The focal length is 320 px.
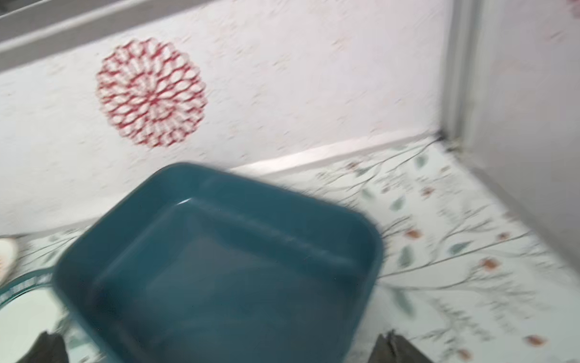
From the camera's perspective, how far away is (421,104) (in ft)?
1.895

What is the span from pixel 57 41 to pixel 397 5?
0.488 metres

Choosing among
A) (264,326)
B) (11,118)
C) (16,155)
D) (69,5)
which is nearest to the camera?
(264,326)

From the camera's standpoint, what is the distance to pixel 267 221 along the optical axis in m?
0.435

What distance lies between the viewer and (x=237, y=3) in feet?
1.412

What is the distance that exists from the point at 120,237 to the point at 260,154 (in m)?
0.268

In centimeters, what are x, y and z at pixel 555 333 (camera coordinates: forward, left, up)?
(32.6, -21.8, -11.9)

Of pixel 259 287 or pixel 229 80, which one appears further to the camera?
pixel 229 80

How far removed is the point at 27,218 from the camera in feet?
1.789

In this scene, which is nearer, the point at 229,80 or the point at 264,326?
the point at 264,326

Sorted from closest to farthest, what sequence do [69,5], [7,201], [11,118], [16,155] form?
[69,5], [11,118], [16,155], [7,201]

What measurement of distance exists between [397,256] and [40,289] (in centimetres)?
49.3

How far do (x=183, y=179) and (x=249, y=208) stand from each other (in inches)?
4.94

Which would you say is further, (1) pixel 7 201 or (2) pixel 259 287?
(1) pixel 7 201

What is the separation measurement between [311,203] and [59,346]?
31.1cm

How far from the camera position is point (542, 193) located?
47.4cm

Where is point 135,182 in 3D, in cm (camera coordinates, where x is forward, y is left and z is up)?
(55.4, 28.8, -0.2)

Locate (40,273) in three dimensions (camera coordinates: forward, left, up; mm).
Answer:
(431, 383, -134)

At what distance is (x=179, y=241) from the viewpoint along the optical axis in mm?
451

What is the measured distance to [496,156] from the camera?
0.533 meters

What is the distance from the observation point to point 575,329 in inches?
12.88

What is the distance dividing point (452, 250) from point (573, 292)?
9.3 cm

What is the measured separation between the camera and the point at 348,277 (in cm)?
37.7
